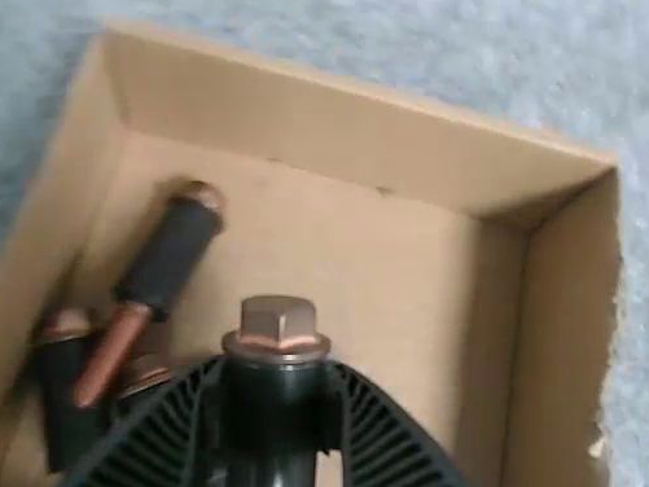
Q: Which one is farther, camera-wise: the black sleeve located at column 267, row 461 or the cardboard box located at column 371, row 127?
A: The cardboard box.
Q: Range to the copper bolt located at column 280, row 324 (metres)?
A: Roughly 0.115 metres.
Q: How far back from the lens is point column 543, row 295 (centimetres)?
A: Roughly 18.9 centimetres.
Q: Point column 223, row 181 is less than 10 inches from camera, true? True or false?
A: True.
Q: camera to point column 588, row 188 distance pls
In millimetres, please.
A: Roughly 190 millimetres.
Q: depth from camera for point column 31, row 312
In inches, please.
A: Roughly 6.3 inches.
